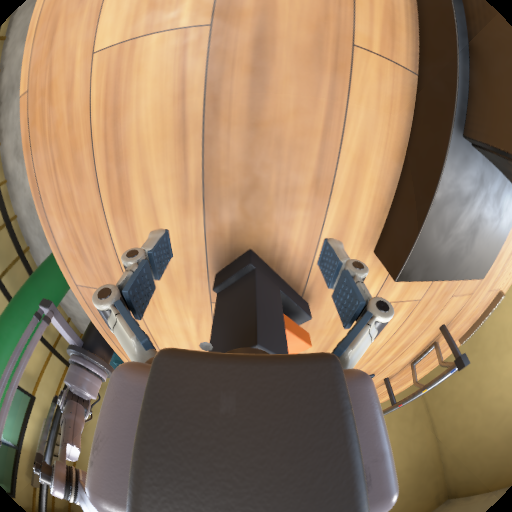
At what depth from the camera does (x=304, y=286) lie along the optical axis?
27.4 cm

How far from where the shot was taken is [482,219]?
0.467 ft

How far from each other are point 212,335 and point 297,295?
13.2 centimetres

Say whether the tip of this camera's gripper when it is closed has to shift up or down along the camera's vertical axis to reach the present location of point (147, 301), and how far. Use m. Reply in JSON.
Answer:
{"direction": "down", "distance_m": 0.031}

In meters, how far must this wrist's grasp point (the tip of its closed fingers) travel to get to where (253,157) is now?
0.092

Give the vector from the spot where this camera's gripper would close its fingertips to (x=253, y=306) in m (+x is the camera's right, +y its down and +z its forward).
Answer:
(0.005, 0.050, 0.035)

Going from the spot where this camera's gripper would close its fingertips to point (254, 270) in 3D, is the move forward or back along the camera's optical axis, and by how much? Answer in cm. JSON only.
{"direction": "forward", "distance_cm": 7.3}

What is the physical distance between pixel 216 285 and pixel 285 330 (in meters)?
0.093

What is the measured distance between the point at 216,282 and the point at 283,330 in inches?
3.82

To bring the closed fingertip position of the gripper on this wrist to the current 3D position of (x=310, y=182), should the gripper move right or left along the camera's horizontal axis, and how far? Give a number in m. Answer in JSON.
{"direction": "right", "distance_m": 0.061}

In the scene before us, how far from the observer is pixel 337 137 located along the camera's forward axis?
163 millimetres

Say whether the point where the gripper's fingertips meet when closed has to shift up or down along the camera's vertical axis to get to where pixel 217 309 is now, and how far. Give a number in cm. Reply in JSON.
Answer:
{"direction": "down", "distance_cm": 6.3}

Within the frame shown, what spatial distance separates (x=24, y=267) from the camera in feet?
3.515

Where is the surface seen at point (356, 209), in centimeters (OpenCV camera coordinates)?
(11.2, -5.2, 20.8)

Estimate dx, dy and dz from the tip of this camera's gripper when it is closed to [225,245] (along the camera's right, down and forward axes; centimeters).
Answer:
(-2.8, -0.6, 9.3)

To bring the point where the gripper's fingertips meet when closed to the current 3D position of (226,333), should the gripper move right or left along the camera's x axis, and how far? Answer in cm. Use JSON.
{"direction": "left", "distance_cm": 2.0}

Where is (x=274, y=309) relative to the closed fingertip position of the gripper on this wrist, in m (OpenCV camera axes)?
(0.025, 0.058, 0.056)

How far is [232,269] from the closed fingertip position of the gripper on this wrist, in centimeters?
9.5

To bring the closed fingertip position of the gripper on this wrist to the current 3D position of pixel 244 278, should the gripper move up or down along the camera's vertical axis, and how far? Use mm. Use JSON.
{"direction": "down", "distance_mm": 30}

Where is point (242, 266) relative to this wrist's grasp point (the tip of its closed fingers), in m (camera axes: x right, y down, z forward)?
(-0.008, 0.018, 0.079)
